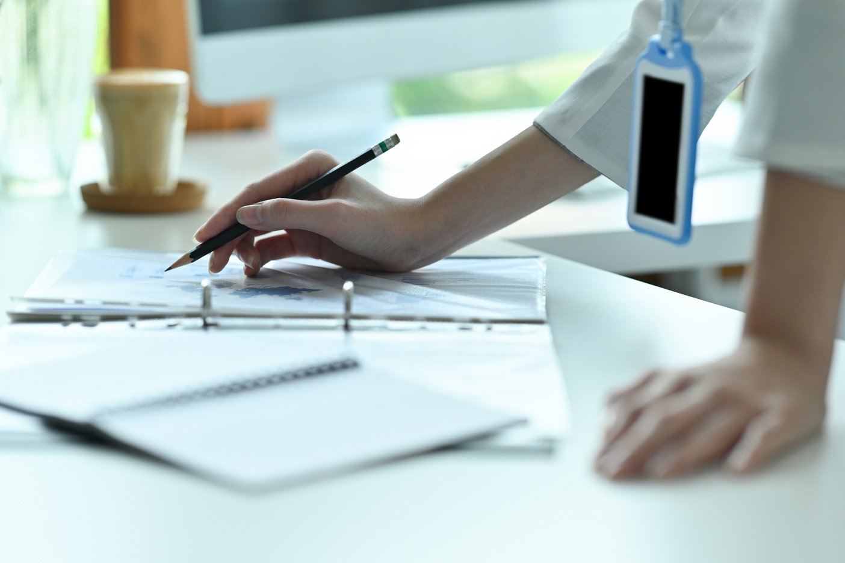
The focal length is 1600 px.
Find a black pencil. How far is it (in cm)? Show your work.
Pixel: (293, 194)
Edge pixels: (165, 270), (398, 137)
Size in pixels = sqrt((398 - 165)**2 + (270 - 137)**2) = 268 px
Physical size ~ 17.7 cm
Depth = focal length * physical size / size in pixels = 1600 * 17.7 / 268 = 105.7 cm
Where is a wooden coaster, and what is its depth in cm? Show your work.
Pixel: (146, 203)
Edge pixels: (83, 200), (204, 196)
Size in pixels = sqrt((204 - 83)**2 + (200 - 196)**2) = 121 px
Physical size ~ 9.8 cm
Depth = focal length * physical size / size in pixels = 1600 * 9.8 / 121 = 129.6 cm
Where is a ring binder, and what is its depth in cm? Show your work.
Pixel: (236, 320)
Edge pixels: (8, 312), (545, 320)
Size in pixels = sqrt((545 - 8)**2 + (320 - 312)**2) = 537 px
Physical size ~ 31.3 cm
Depth = focal length * physical size / size in pixels = 1600 * 31.3 / 537 = 93.3 cm
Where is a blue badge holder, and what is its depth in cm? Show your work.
Pixel: (673, 62)
Edge pixels: (668, 0), (679, 243)
Size in pixels = sqrt((679 - 668)**2 + (243 - 0)**2) = 243 px
Physical size ~ 12.7 cm
Depth = focal length * physical size / size in pixels = 1600 * 12.7 / 243 = 83.6 cm
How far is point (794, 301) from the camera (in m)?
0.807
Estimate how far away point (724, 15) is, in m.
1.081
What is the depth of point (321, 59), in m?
1.521
